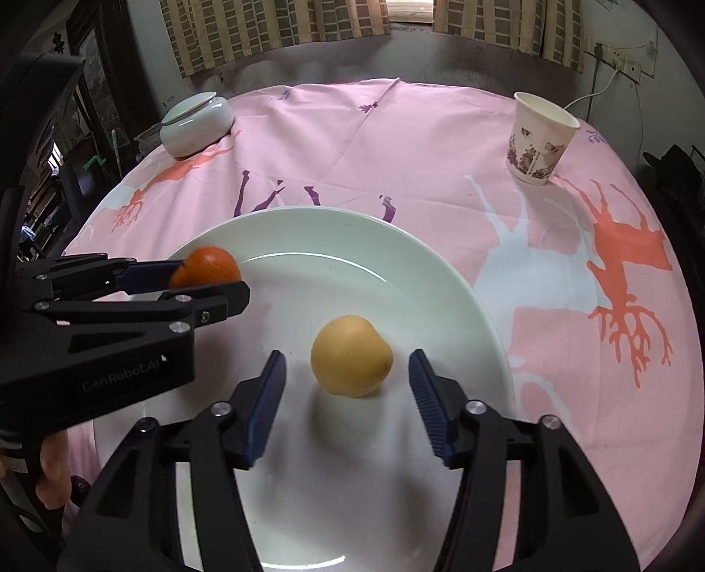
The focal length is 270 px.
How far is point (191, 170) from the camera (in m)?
0.309
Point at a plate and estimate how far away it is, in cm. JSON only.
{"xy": [348, 487], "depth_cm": 10.9}
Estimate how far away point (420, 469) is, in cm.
10.8
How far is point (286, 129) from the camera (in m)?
0.332
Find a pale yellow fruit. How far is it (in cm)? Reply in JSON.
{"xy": [351, 358], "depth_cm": 11.5}
